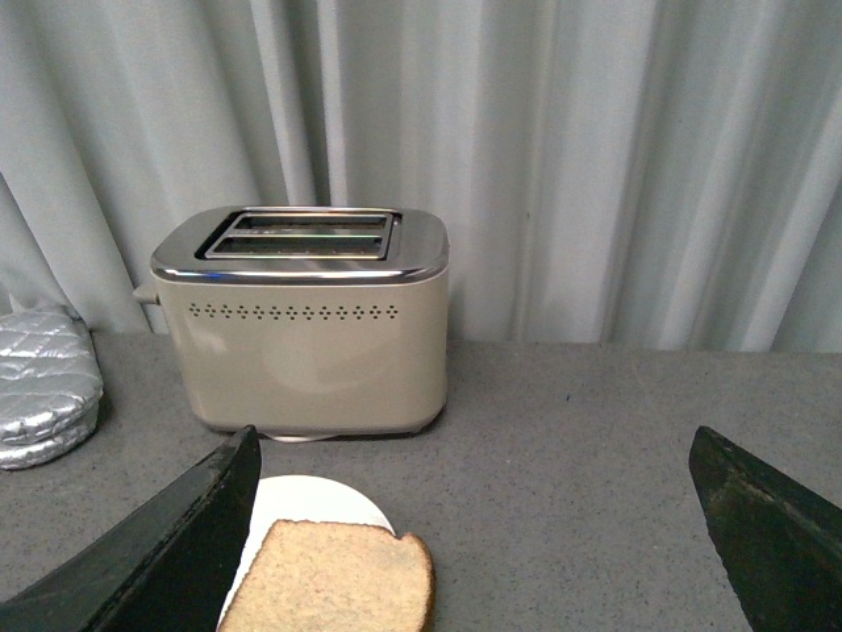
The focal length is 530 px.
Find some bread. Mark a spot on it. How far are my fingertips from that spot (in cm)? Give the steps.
Where the fingertips would meet: at (462, 440), depth ≈ 10.0 cm
Bread: at (320, 576), depth ≈ 36.0 cm
Forward = object depth − fingertip depth = 36.0 − 10.0 = 26.0 cm
Right of the fingertips ≈ -7.8 cm
Down from the fingertips ≈ 15.3 cm
Distance = √(forward² + right² + down²) = √(26.0² + (-7.8)² + 15.3²) = 31.2 cm
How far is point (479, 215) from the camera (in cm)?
59.1
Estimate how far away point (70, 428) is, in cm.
48.4
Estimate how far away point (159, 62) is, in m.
0.501
